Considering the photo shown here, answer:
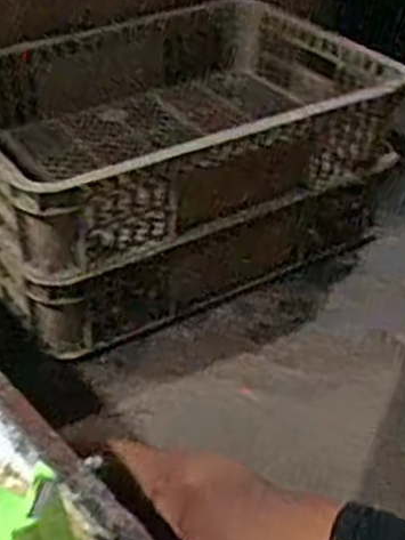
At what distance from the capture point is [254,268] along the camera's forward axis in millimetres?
1206

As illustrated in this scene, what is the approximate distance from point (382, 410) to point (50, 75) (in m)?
0.72

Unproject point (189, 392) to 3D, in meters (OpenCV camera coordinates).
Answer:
(-0.017, 0.158, 1.067)

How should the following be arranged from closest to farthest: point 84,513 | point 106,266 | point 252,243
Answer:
point 84,513
point 106,266
point 252,243

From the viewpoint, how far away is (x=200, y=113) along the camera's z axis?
1434 mm

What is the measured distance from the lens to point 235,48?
4.765ft

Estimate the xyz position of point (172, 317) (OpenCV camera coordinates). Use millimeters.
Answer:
(-41, 65, 1123)

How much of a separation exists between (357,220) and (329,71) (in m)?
0.28

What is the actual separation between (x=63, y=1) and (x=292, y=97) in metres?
0.48

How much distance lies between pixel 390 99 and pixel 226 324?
0.39 m

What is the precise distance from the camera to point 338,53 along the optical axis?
1345mm

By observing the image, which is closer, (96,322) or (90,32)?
(96,322)

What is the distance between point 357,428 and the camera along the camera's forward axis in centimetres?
112.2

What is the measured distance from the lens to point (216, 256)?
115.3 cm

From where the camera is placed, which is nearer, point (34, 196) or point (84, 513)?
point (84, 513)

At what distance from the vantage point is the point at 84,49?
4.287 ft

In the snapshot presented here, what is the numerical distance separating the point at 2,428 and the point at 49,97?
2.691 feet

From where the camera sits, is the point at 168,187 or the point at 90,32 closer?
the point at 168,187

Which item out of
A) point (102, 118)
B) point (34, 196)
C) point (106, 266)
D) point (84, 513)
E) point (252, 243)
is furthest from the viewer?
point (102, 118)

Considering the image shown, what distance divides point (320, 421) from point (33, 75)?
687mm

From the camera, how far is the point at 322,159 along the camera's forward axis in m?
1.17

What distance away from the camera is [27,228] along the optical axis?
3.248ft

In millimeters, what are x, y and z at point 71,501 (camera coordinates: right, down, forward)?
(-91, 161, 568)
